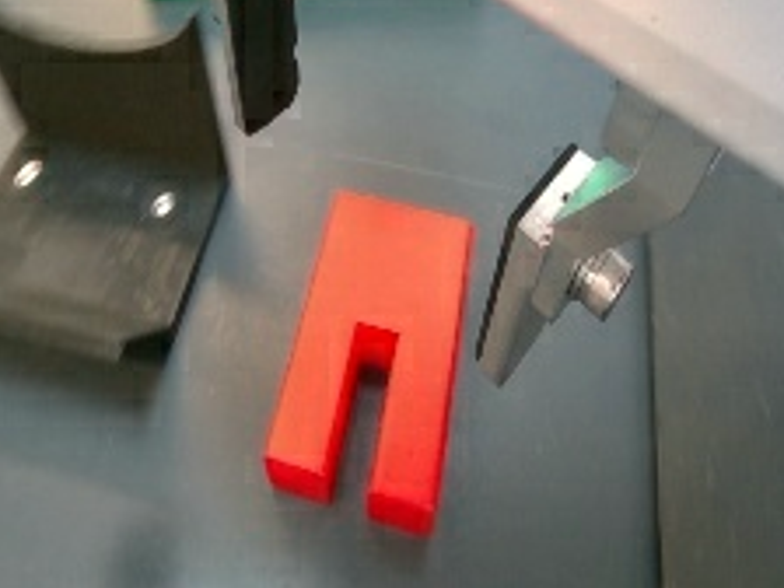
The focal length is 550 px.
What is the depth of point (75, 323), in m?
0.210
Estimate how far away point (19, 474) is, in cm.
22.0
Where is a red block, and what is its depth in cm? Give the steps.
Pixel: (390, 278)
Edges: (298, 342), (451, 378)
Apparent size = √((451 - 298)² + (378 - 342)²) = 157 px
Actual size ≈ 6.0 cm
Distance = focal length × actual size / apparent size = 550 × 6.0 / 157 = 21.0 cm
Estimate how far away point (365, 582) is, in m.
0.200
